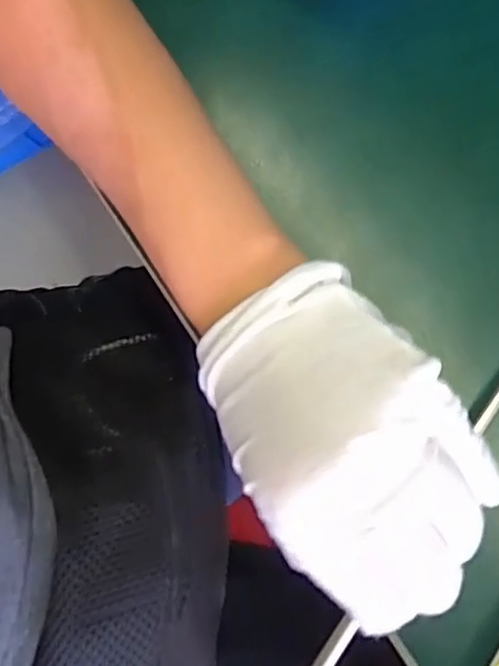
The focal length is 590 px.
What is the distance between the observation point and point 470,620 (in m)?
0.254

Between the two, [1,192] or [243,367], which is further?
[1,192]

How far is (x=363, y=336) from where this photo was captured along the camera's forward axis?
20.7cm

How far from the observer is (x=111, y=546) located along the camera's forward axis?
1.119 ft

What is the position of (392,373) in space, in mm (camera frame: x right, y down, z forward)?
(48, 11, 201)

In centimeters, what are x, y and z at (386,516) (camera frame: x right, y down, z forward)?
(4.2, 5.0, 19.3)

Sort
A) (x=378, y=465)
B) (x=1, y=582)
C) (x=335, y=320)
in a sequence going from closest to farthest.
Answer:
1. (x=378, y=465)
2. (x=335, y=320)
3. (x=1, y=582)

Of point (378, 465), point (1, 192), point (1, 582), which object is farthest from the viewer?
point (1, 192)

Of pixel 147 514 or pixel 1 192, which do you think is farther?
pixel 1 192

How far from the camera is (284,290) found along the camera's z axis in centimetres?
21.1

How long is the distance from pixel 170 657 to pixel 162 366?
0.146 m

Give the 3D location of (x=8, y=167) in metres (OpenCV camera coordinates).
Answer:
(-0.399, -0.284, 1.002)

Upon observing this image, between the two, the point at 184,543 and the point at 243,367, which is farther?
the point at 184,543

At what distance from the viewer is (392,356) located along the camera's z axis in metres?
0.204

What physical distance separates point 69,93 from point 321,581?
18.8 cm

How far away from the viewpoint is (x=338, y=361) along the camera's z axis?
0.203 metres

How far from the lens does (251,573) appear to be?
0.539 meters

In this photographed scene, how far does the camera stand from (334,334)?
20.8 cm

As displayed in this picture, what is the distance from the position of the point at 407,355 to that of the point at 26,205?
3.030 ft

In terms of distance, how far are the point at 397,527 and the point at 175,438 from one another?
18.9 cm

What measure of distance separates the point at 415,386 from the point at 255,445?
55mm

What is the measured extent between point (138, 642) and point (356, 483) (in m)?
0.201

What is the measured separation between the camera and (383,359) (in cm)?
20.3
